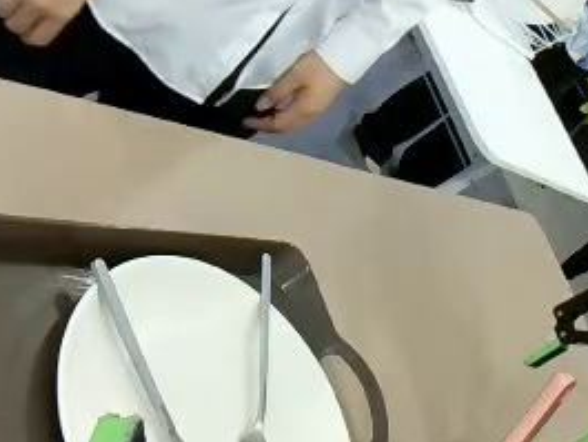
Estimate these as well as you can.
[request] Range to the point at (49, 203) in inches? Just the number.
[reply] 21.6
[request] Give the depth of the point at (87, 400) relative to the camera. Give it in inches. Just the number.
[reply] 18.4
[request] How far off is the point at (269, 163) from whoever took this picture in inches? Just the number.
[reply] 30.6
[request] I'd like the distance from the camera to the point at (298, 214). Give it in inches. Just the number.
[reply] 30.4
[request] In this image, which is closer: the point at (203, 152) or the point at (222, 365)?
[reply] point at (222, 365)
